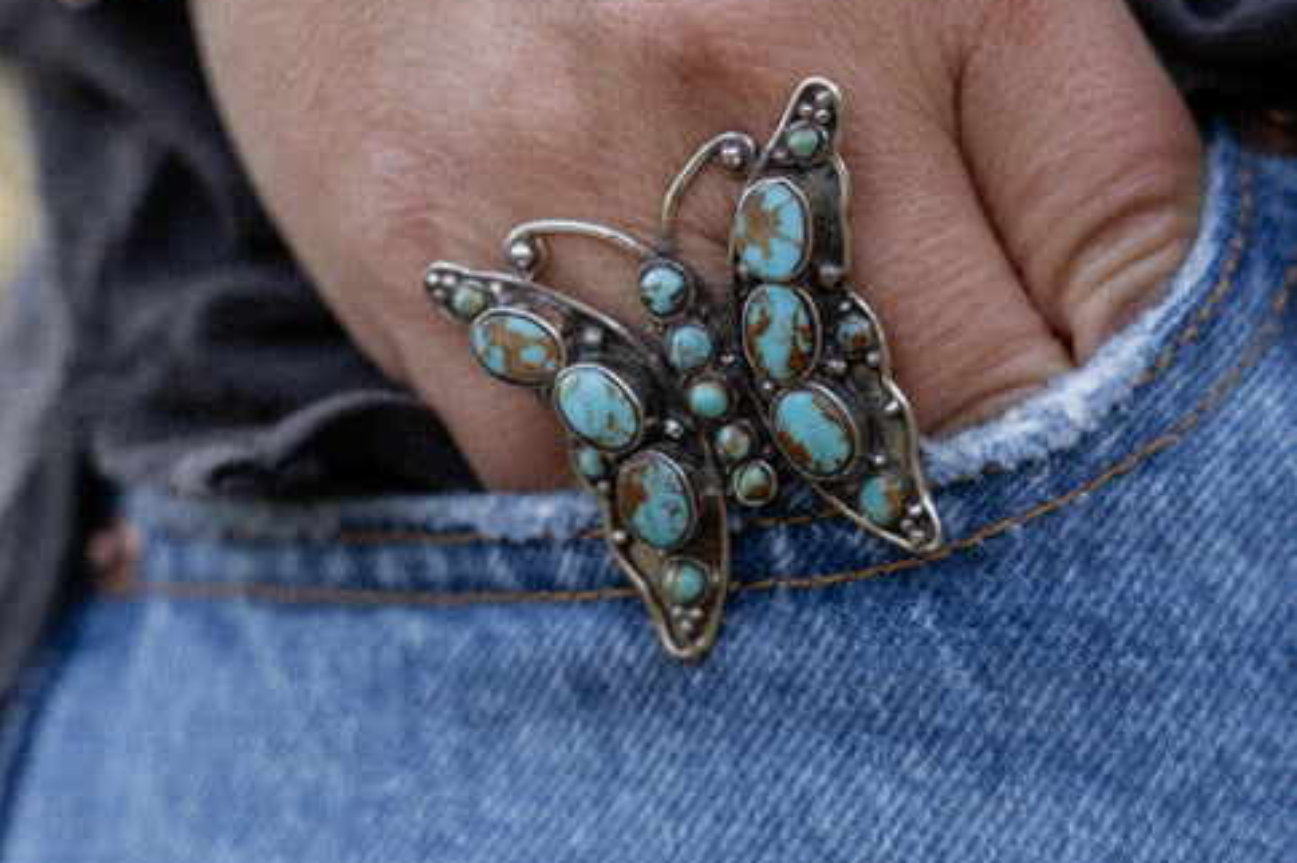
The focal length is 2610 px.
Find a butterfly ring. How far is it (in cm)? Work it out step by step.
Location: (714, 371)
Opposite edges: (703, 655), (714, 140)
Size in the image = √((714 - 703)² + (655 - 140)²) = 515 px
True size ≈ 4.6 cm
Distance from the camera = focal length · true size / size in the image = 2610 · 4.6 / 515 = 23.3 cm
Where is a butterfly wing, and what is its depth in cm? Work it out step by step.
Location: (824, 330)
Opposite edges: (797, 89), (877, 534)
Size in the image = √((877 - 797)² + (534 - 89)²) = 452 px
True size ≈ 4.0 cm
Distance from the camera = focal length · true size / size in the image = 2610 · 4.0 / 452 = 23.1 cm
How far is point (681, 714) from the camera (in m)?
0.24
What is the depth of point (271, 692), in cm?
27.0
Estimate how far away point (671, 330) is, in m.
0.24
